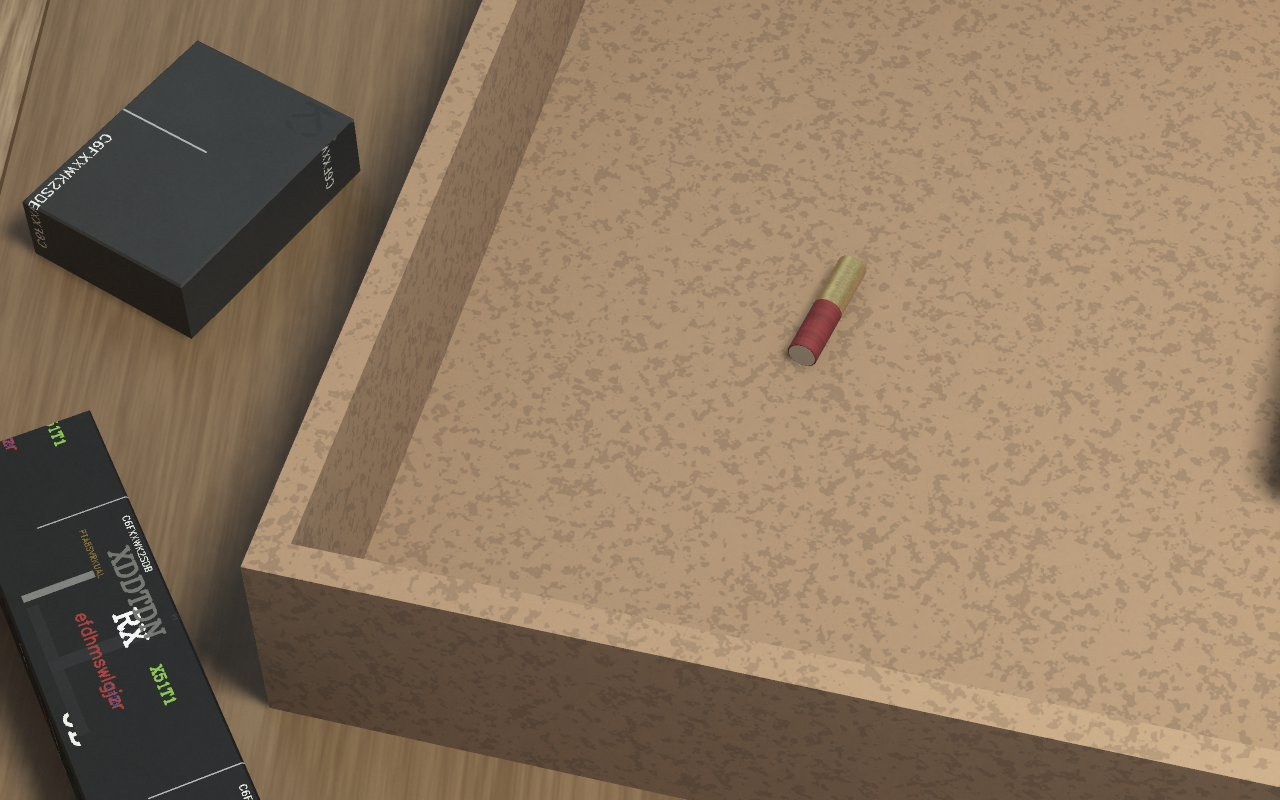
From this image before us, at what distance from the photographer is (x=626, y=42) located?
113.1 cm

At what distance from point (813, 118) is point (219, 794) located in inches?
14.03

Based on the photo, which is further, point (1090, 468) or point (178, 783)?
point (1090, 468)

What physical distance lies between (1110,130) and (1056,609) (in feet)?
0.694

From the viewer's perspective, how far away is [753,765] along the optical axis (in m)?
0.906

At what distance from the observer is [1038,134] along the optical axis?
3.603ft

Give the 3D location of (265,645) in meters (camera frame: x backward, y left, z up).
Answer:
(-0.927, 0.113, -0.074)

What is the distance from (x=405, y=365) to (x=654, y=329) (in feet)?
0.320

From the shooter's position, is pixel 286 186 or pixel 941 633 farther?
pixel 286 186

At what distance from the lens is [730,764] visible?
90.9cm

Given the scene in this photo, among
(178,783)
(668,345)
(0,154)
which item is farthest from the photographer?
(0,154)

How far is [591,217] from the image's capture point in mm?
1077

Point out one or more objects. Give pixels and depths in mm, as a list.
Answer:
- battery (827, 310): 1035 mm

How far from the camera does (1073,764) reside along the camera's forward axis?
861 millimetres

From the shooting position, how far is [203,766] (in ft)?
2.940

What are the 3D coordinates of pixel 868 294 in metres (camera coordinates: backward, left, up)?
(-1.052, -0.078, 0.036)

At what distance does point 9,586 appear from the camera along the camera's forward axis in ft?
3.077

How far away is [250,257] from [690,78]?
0.584 ft
